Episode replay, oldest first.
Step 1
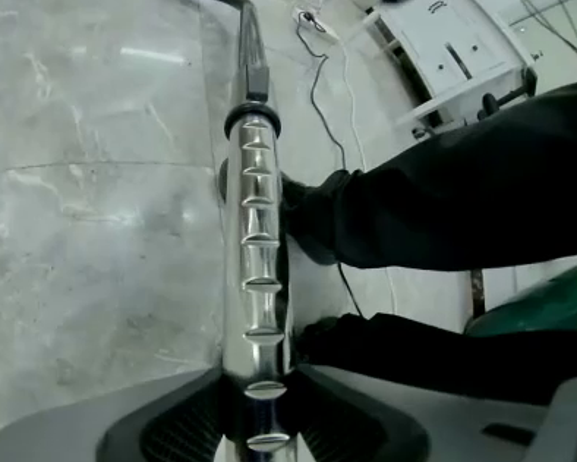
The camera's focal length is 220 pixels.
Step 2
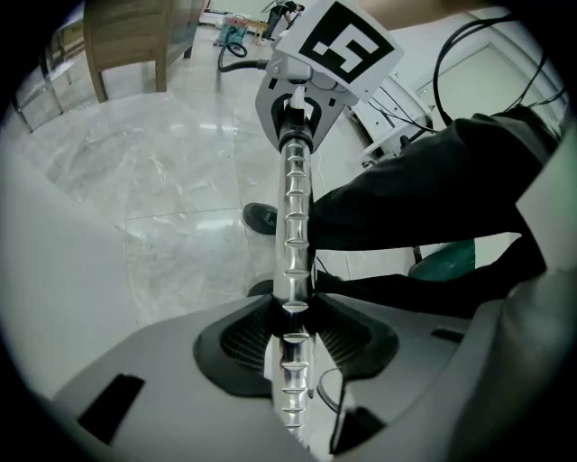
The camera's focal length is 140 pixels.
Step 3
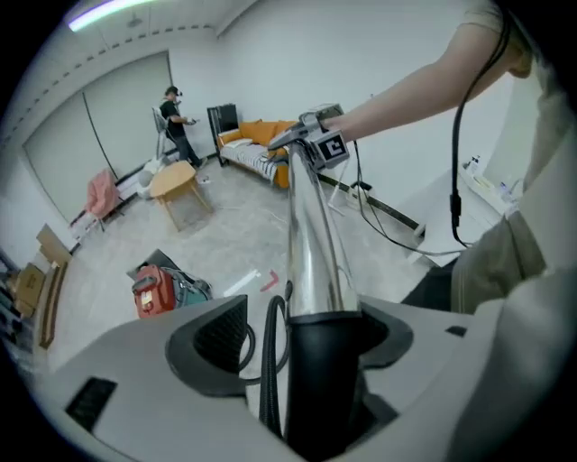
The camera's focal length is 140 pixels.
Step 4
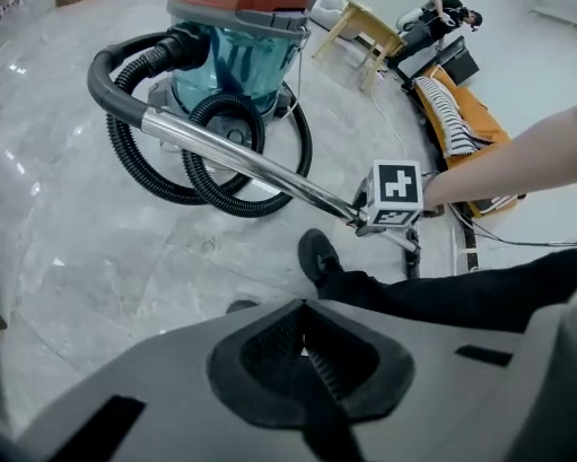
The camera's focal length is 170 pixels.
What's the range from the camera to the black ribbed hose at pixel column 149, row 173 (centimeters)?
It's about 24.2cm away.
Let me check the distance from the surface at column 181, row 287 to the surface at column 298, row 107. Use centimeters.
I get 67.3cm.
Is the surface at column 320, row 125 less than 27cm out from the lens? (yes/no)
no
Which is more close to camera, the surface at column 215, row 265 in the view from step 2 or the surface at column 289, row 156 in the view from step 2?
The nearer one is the surface at column 289, row 156 in the view from step 2.
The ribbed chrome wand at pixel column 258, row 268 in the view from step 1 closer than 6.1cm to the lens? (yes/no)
no
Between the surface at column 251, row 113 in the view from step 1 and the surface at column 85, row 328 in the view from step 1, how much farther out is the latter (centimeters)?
Close to 4.2cm.
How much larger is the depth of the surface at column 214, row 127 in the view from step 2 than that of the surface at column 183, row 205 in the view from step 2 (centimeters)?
It's 12.2cm farther away.
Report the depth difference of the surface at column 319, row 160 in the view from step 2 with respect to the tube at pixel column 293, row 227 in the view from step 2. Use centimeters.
by 70.4cm
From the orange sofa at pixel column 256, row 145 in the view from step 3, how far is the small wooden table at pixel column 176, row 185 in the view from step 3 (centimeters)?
Estimated: 129.6cm.
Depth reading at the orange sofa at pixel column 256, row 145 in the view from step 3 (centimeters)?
178.3cm.
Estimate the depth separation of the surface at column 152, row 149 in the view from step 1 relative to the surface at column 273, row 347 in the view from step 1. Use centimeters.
19.8cm farther.
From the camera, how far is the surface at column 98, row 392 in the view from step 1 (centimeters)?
Around 16.0cm.
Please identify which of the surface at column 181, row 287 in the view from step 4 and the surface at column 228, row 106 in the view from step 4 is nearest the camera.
The surface at column 228, row 106 in the view from step 4 is nearer.
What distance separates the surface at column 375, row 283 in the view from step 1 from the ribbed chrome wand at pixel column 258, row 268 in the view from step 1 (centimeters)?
Roughly 52.6cm in a straight line.
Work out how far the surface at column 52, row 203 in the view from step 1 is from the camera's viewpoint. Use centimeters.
The depth is 18.3cm.
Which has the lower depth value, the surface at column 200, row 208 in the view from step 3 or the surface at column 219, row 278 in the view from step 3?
Going with the surface at column 219, row 278 in the view from step 3.
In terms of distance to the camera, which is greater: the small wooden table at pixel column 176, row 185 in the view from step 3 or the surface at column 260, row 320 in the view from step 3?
It would be the small wooden table at pixel column 176, row 185 in the view from step 3.
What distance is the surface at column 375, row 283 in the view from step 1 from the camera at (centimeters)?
I'd estimate 55.3cm.
